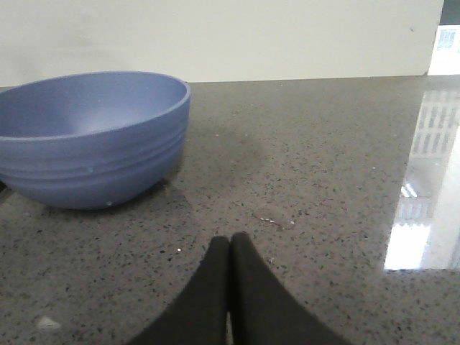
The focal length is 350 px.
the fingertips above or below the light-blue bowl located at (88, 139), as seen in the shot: below
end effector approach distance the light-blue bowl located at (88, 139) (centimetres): 8.6
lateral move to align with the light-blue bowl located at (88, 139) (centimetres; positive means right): -7.7
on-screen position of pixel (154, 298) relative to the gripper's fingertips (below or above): below
